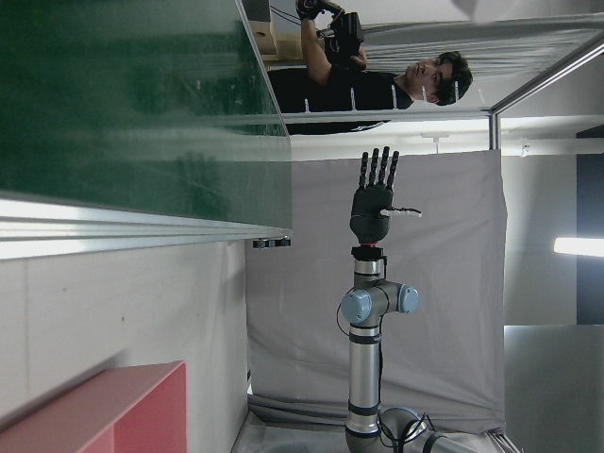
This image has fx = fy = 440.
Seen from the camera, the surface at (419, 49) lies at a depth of 259.9cm.
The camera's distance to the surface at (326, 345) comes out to 161.6cm.
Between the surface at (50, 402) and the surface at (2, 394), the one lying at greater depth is the surface at (50, 402).
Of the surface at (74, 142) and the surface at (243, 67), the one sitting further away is the surface at (243, 67).
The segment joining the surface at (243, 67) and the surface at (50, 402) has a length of 43.1cm.
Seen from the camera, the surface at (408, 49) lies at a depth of 262.1cm.
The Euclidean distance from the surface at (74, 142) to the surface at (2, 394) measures 35.9cm.
